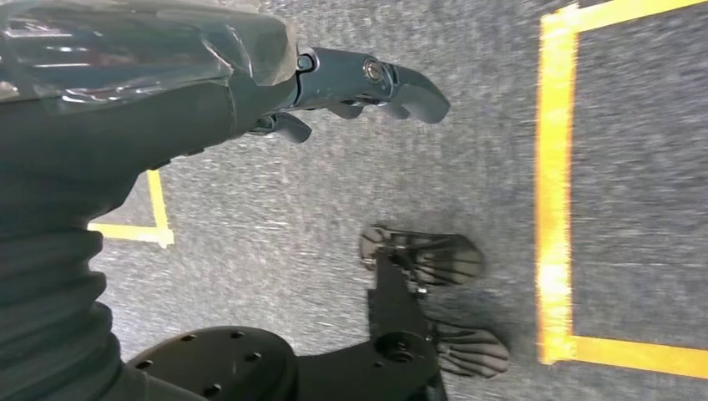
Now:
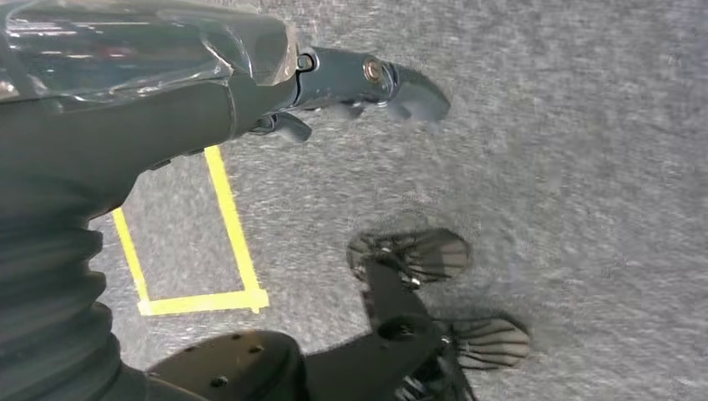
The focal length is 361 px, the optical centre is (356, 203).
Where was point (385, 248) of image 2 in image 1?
[398, 245]
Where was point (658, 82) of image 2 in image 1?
out of view
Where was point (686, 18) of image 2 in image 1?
out of view
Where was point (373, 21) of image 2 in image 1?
out of view
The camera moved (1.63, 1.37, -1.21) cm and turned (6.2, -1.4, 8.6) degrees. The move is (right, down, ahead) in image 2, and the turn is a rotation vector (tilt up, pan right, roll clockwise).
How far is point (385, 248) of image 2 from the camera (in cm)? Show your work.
In image 1: (398, 245)
Lens distortion: small
Corrected for the turn = (398, 245) rotated by (-6.2, 1.4, -8.6) degrees = (417, 278)
Parallax in x = 417 - 385 = 32 px
Pixels from centre = 417 - 356 = 61 px
Depth = (focal length * move right - pixels from centre * move ahead) / parallax = (361 * 1.63 - 61 * (-1.21)) / 32 = (588.43 - (-73.81)) / 32 = 662.24 / 32 = 20.7 cm
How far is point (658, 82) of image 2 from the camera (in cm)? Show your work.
In image 1: out of view, so can't triangulate
Estimated depth: about 13.5 cm
